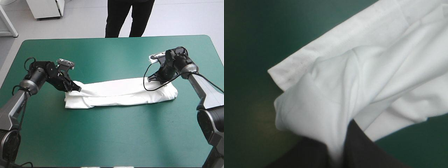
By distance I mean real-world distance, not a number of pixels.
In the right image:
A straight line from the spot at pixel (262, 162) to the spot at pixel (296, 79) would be 102 mm long.
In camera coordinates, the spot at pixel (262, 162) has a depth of 196 mm.
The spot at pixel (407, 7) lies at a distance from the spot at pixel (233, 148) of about 251 mm.
